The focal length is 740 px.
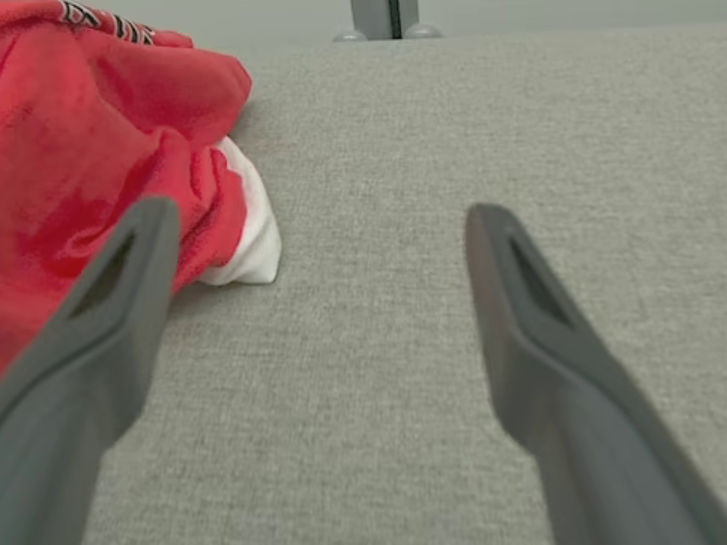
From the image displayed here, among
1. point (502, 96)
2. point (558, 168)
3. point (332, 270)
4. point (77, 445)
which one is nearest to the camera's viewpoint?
point (77, 445)

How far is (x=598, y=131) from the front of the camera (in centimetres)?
28.9

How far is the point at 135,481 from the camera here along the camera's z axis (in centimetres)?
19.3

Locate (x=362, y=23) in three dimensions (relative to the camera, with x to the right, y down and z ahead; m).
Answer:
(-0.001, -0.236, 0.673)

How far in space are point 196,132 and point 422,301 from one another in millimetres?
114

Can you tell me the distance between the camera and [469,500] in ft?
0.592

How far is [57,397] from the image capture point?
0.073 meters

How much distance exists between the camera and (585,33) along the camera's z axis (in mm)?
378

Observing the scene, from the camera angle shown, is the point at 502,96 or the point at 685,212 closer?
the point at 685,212

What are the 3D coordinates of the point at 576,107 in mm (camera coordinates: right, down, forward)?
(89, -70, 307)

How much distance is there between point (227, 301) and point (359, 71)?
173 millimetres

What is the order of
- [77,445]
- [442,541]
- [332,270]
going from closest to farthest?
1. [77,445]
2. [442,541]
3. [332,270]

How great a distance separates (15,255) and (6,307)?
14mm

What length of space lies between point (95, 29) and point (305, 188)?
0.095 meters

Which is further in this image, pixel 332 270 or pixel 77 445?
pixel 332 270

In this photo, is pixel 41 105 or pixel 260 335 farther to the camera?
pixel 260 335

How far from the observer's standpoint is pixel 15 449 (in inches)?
2.65

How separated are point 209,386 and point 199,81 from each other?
0.405 ft

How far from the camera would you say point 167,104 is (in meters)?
0.259

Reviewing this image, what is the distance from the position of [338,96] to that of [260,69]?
6.6 centimetres

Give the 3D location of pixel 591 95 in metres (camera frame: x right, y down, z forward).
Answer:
(0.098, -0.077, 0.315)

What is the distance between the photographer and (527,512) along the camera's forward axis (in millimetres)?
177

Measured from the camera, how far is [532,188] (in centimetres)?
26.4
